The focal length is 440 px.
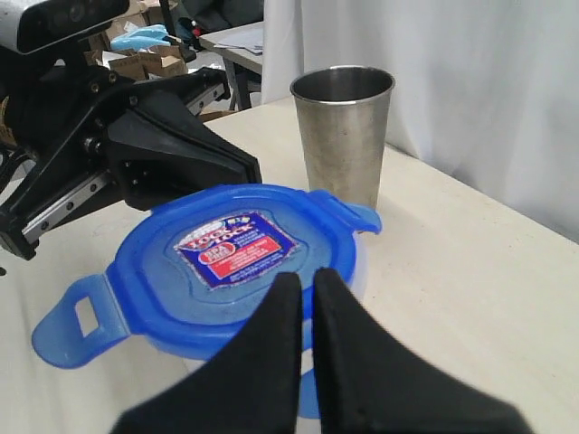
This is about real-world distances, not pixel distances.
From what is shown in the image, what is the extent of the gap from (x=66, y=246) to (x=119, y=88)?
0.28 metres

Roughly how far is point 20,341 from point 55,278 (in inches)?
2.90

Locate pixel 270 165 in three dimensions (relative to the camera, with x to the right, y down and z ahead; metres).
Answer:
(-0.024, -0.042, 0.575)

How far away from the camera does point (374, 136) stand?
0.38m

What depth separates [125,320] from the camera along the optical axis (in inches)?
5.63

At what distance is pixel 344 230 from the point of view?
0.559 ft

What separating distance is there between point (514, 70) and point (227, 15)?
147.7cm

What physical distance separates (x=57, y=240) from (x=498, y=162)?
467 millimetres

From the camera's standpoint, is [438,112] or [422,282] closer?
[422,282]

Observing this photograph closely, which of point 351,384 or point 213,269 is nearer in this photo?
point 351,384

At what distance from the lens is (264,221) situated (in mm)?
180

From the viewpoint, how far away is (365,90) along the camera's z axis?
41.0 centimetres

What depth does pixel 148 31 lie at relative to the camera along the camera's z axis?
3158 millimetres

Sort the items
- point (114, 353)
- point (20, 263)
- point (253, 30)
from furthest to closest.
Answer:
point (253, 30) → point (20, 263) → point (114, 353)

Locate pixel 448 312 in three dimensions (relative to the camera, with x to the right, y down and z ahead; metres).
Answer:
(0.126, 0.090, 0.355)

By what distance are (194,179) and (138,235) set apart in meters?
0.07

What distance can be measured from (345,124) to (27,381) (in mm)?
310

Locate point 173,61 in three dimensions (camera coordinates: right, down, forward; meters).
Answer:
(-0.737, -0.877, 2.859)

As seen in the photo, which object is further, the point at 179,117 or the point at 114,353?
the point at 114,353

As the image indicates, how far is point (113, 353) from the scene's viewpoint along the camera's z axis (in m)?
0.35

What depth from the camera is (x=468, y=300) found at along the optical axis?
1.192ft

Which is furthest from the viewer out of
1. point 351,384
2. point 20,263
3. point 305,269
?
point 20,263

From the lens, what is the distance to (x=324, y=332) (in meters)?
0.09
